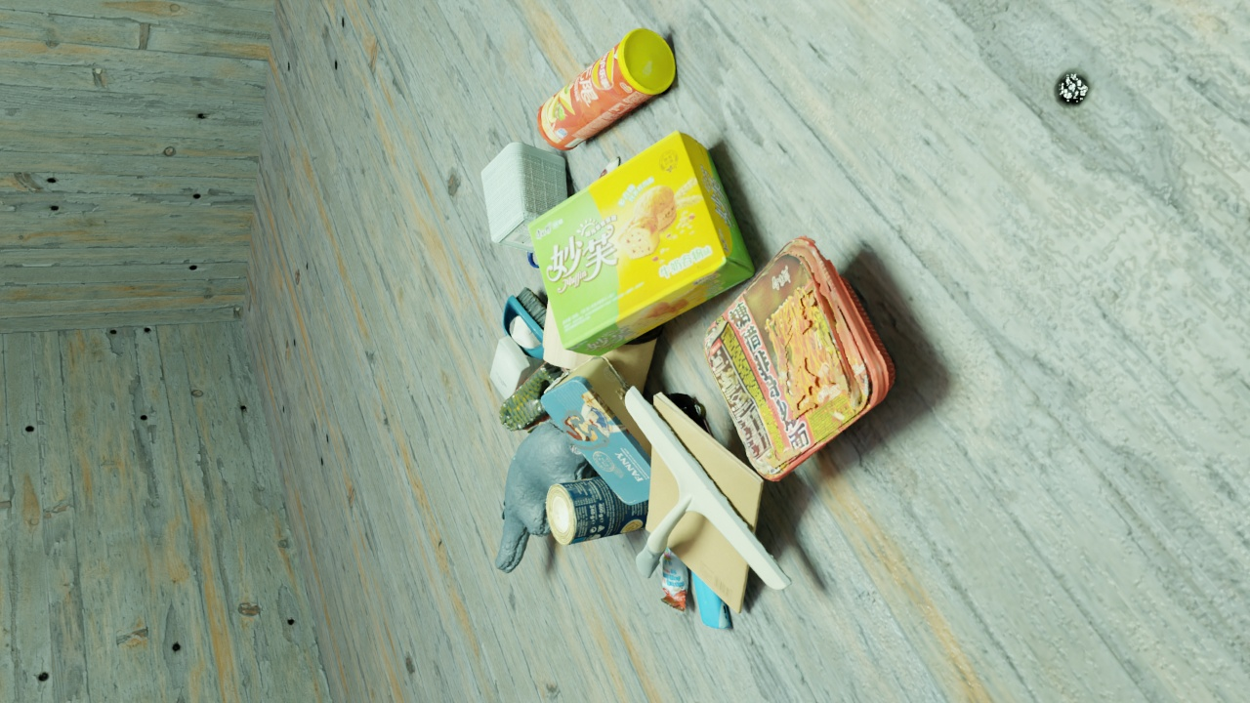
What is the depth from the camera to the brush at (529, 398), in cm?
122.7
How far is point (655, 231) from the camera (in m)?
0.906
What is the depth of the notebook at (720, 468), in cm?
92.2
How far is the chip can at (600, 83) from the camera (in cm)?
105.5
